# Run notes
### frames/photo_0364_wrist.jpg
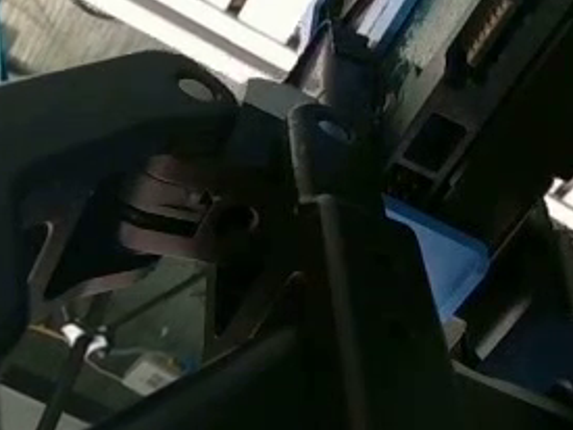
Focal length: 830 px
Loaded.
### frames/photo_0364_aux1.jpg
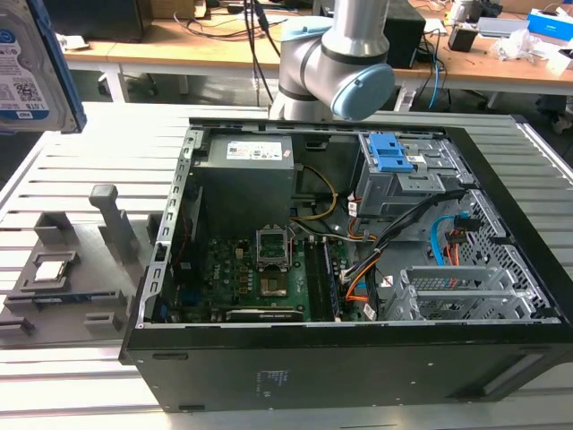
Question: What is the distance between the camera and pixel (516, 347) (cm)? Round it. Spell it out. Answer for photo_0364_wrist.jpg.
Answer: twelve centimetres

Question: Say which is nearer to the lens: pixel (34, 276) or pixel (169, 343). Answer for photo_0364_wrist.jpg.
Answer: pixel (34, 276)

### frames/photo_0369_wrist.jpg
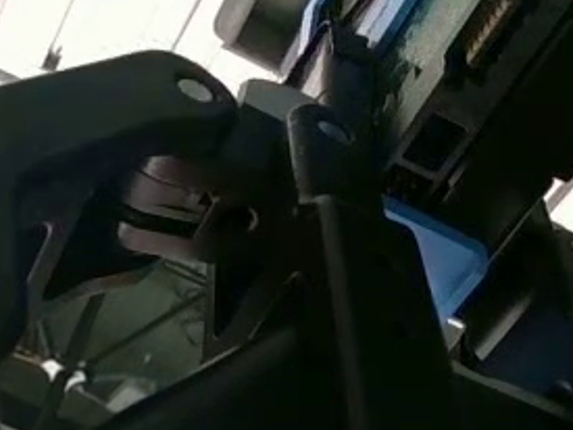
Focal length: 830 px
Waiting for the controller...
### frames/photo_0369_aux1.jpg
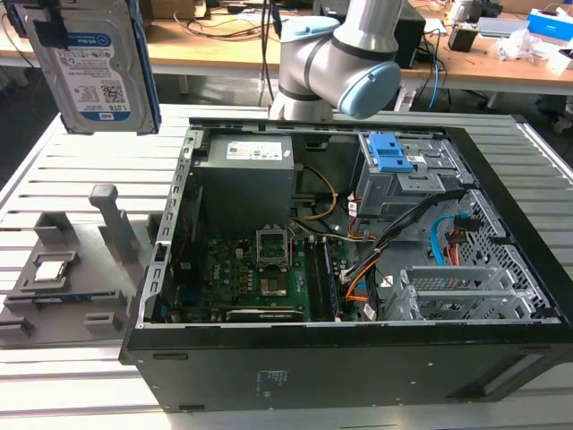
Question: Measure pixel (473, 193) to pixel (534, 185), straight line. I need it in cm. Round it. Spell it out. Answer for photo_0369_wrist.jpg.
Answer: one centimetre

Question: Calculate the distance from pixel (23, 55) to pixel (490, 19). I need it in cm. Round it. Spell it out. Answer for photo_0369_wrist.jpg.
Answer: forty-five centimetres

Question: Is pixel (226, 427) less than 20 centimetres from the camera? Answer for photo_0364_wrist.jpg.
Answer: yes

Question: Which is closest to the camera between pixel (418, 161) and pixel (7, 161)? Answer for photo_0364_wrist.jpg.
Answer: pixel (7, 161)

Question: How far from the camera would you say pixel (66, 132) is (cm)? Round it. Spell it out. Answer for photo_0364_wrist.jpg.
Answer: nine centimetres

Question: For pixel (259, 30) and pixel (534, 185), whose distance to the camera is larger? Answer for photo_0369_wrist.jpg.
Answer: pixel (259, 30)

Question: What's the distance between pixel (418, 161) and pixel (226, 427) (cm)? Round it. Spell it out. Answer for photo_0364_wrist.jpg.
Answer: six centimetres

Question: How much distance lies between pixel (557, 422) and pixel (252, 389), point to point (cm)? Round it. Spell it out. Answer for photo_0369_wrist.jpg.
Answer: four centimetres

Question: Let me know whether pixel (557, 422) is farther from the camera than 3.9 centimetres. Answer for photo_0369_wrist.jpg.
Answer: yes

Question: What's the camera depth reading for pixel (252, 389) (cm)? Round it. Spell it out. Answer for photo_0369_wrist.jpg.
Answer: eight centimetres

